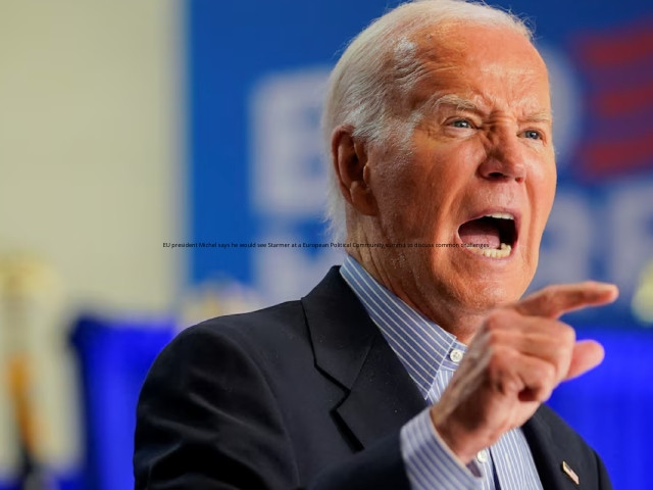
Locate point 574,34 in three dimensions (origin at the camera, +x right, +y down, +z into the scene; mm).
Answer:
(1195, -1013, 10266)

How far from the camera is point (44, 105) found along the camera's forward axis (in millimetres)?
14422

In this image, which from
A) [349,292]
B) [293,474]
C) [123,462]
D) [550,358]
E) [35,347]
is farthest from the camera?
[35,347]

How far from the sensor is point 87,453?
888cm

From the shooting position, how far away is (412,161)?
4230mm

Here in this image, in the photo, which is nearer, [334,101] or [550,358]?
[550,358]

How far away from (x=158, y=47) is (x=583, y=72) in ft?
16.1

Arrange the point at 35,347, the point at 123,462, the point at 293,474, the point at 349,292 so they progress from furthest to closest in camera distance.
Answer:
1. the point at 35,347
2. the point at 123,462
3. the point at 349,292
4. the point at 293,474

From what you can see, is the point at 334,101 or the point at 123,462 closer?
the point at 334,101

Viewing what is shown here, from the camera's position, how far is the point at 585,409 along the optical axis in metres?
7.29

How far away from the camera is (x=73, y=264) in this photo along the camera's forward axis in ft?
47.5

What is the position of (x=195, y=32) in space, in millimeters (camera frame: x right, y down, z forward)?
(-808, -1310, 13148)

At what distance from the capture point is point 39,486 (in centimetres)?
909

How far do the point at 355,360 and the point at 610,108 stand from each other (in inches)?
252

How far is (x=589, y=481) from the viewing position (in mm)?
4367

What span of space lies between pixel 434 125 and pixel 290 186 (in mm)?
7789

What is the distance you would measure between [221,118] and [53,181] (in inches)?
89.8

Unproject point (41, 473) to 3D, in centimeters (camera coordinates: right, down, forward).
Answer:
(-123, 99, 923)

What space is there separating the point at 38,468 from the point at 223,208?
336cm

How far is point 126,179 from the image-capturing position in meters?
14.5

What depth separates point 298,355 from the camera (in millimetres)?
3680

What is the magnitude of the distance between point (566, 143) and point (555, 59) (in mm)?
443
